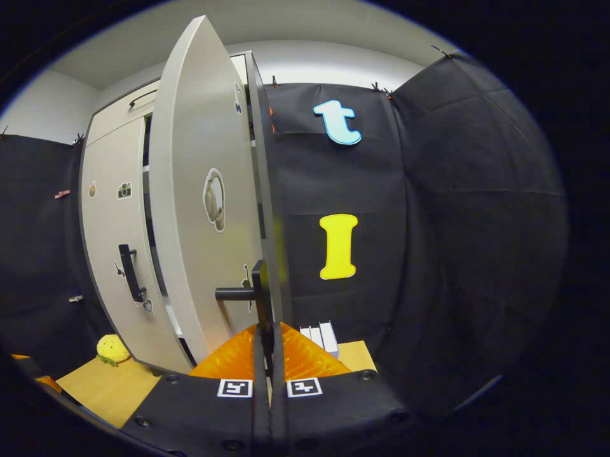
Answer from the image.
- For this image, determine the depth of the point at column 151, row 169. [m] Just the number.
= 0.078
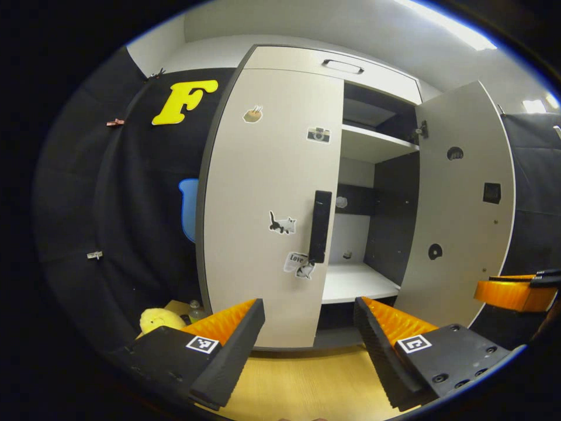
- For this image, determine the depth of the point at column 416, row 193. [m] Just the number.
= 0.390
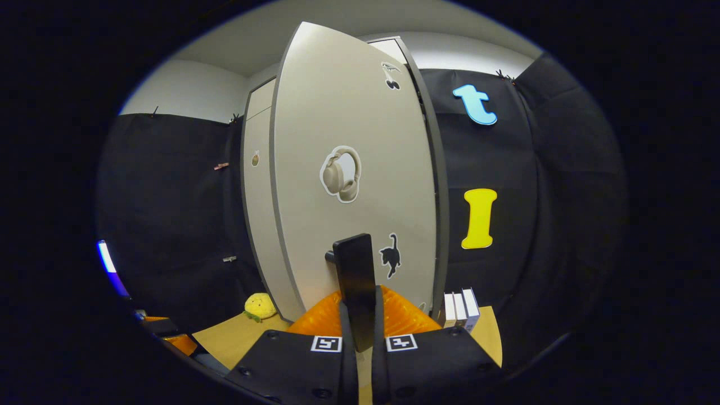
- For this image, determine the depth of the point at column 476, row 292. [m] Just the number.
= 0.459
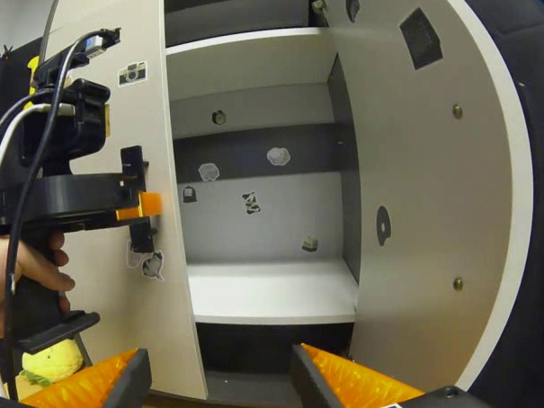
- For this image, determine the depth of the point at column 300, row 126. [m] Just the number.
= 0.616
